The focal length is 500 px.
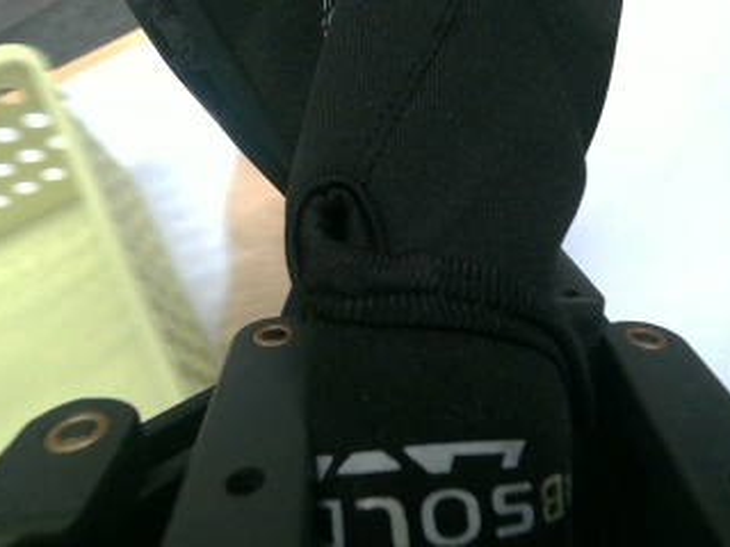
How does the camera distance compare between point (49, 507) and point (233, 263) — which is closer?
point (49, 507)

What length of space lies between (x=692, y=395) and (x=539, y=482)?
2.5 centimetres

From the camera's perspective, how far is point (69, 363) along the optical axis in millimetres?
244

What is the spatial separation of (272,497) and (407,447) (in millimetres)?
17

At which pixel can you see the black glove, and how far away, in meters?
[441, 229], 0.072 meters

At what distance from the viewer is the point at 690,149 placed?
25.3 cm

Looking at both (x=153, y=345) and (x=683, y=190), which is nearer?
(x=153, y=345)

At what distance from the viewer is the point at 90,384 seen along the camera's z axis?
0.241m

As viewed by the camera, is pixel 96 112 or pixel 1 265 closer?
pixel 1 265

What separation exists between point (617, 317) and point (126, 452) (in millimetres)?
222

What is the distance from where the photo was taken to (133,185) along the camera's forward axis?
0.271m

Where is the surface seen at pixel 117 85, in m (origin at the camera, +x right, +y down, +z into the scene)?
(-0.147, -0.113, 0.306)

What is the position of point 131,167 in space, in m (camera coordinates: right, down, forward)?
(-0.129, -0.059, 0.283)

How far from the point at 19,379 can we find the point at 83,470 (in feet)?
0.751

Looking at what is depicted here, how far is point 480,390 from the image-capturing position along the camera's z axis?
6.2 cm

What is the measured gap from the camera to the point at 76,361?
0.245m

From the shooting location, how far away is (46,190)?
0.265 meters

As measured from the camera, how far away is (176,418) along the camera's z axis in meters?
0.076
